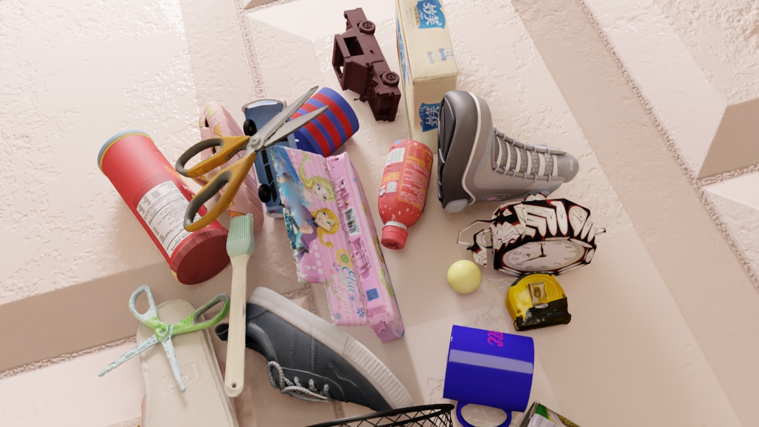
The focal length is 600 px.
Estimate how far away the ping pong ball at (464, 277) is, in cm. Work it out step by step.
Edges: (464, 259), (464, 294)
Physical size across the line of sight ≈ 4.1 cm
Apparent size = 294 - 259 = 35 px
Distance = focal length × physical size / apparent size = 600 × 4.1 / 35 = 70.3 cm
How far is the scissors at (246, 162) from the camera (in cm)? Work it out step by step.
Edges: (184, 217), (317, 85)
Physical size across the line of sight ≈ 21.6 cm
Apparent size = √((317 - 184)² + (217 - 85)²) = 187 px
Distance = focal length × physical size / apparent size = 600 × 21.6 / 187 = 69.3 cm
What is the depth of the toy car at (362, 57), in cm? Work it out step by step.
Edges: (344, 12), (394, 119)
Physical size across the line of sight ≈ 16.6 cm
Apparent size = √((394 - 344)² + (119 - 12)²) = 118 px
Distance = focal length × physical size / apparent size = 600 × 16.6 / 118 = 84.4 cm
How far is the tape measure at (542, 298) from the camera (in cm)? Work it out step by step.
Edges: (505, 301), (567, 301)
Physical size across the line of sight ≈ 7.1 cm
Apparent size = 567 - 505 = 62 px
Distance = focal length × physical size / apparent size = 600 × 7.1 / 62 = 68.7 cm
